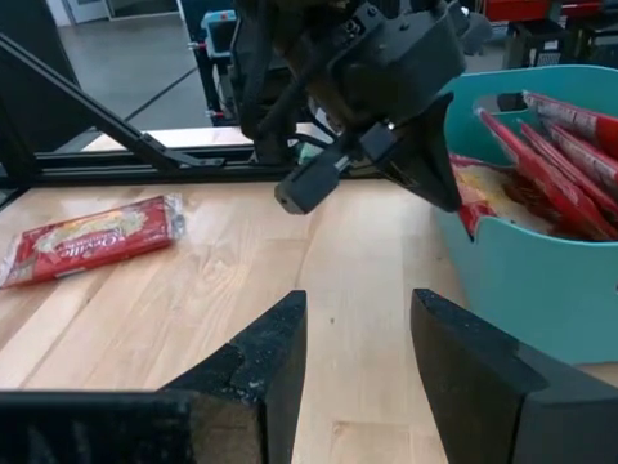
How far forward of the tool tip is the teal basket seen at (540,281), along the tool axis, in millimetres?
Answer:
109 millimetres
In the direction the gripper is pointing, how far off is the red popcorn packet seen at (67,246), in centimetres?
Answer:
29.5 centimetres
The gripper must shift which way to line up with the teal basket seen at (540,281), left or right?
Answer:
right
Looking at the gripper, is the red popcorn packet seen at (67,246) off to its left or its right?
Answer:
left
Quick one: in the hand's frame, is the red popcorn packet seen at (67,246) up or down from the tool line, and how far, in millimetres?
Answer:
105 millimetres down
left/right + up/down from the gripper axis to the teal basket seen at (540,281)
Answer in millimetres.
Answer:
112 millimetres right and 49 millimetres down
